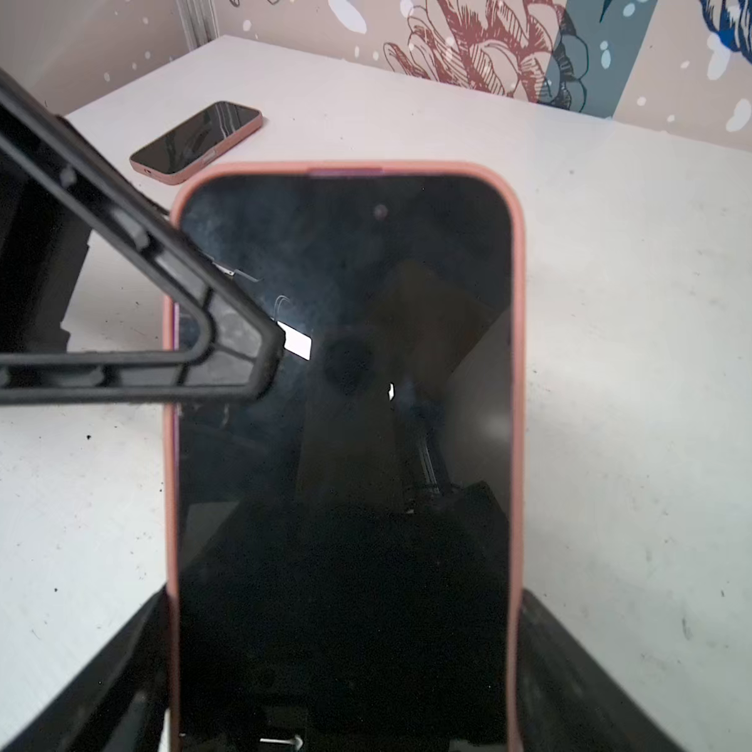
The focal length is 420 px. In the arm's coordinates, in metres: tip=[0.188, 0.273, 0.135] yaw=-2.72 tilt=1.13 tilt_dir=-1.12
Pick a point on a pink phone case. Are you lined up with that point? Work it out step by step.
Pink phone case: pixel (516, 390)
Spot straight below the gripper: (338, 611)
Gap right in the picture ≈ 0.038 m
Gap up in the picture ≈ 0.030 m
Picture right, in the arm's axes = (cos(yaw), sin(yaw)) = (cos(-2.72), sin(-2.72)) = (-0.912, -0.409)
Picture up, in the arm's axes = (-sin(yaw), cos(yaw)) = (0.409, -0.912)
Move = gap right × picture right + gap up × picture up = 0.038 × (-0.912, -0.409) + 0.030 × (0.409, -0.912) = (-0.022, -0.043) m
Target = tip + move = (0.188, 0.273) + (-0.022, -0.043) = (0.166, 0.230) m
Length of the move = √((-0.022)² + (-0.043)²) = 0.048 m
Lined up (within 0.02 m)? 0.048 ≥ 0.02, so no
